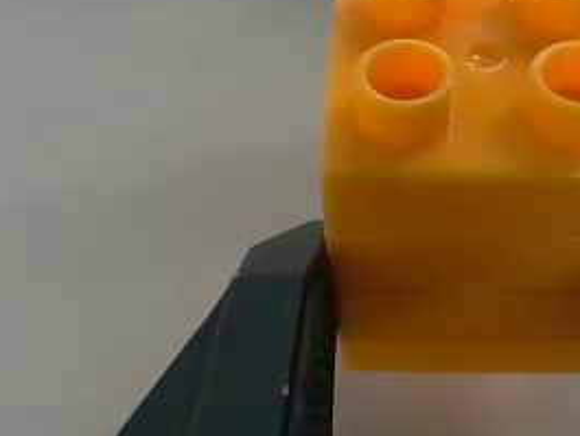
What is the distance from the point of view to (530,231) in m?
0.083

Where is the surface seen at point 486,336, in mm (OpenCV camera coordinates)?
(22, 13, 95)

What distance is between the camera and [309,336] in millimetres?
78

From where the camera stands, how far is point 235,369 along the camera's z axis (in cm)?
7.1

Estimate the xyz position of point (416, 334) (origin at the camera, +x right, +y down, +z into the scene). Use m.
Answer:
(0.014, 0.013, 0.097)

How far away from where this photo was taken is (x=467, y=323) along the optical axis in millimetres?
95

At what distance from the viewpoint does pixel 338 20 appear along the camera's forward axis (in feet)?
0.301

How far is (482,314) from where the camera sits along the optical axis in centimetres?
9.3

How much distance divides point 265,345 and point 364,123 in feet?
0.076

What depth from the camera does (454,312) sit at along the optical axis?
0.094 metres

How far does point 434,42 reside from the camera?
0.296ft

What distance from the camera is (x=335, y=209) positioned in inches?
3.38

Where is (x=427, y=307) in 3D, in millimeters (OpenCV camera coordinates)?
(15, 10, 94)
